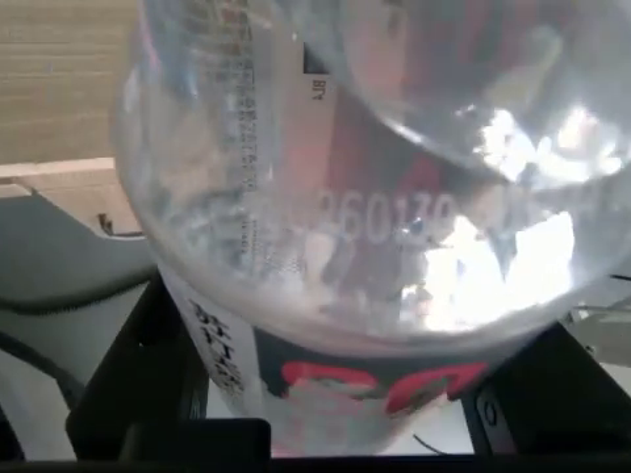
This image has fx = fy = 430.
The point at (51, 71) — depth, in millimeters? 281 mm
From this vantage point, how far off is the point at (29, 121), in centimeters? 27.3 cm
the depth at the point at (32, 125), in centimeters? 27.3 cm
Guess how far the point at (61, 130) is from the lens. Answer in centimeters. 28.0 cm
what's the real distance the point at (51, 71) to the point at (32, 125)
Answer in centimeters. 4.1 cm
